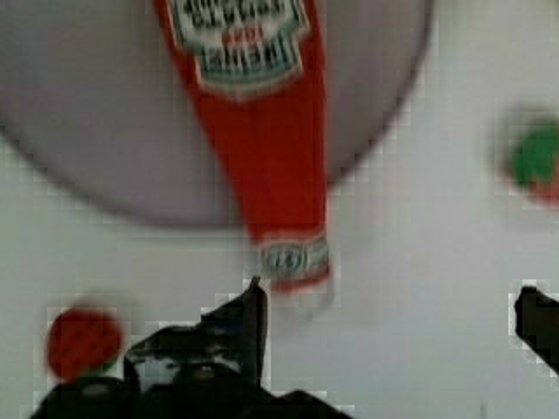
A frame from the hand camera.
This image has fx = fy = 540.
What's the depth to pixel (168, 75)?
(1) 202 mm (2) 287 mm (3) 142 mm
2
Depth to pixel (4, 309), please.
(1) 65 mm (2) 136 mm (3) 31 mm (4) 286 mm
4
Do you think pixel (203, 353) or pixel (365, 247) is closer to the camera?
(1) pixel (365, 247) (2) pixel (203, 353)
2
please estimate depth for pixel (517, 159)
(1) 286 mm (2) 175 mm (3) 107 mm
1
